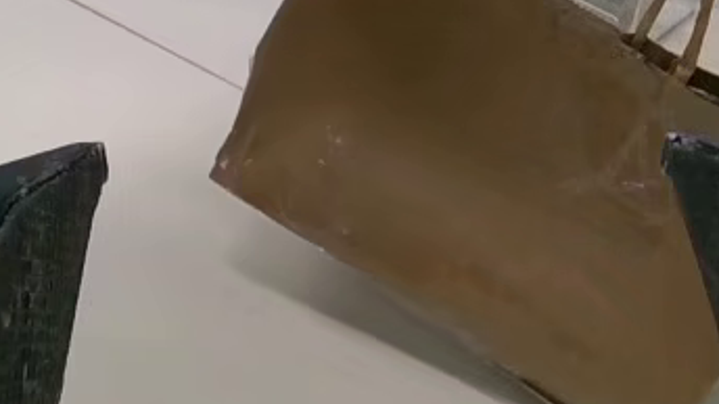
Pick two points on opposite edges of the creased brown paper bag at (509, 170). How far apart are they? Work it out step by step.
True size ≈ 12.6 cm
Endpoints: (437, 320), (585, 12)
Apparent size = √((585 - 437)² + (320 - 12)²) = 342 px
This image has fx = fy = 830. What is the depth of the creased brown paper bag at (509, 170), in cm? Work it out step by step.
Depth = focal length · true size / apparent size = 830 · 12.6 / 342 = 30.6 cm
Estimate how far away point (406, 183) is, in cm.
31.5
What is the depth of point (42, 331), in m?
0.080
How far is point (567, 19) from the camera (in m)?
0.284
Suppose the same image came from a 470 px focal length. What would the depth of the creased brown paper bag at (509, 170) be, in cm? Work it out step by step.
Depth = focal length · true size / apparent size = 470 · 12.6 / 342 = 17.3 cm
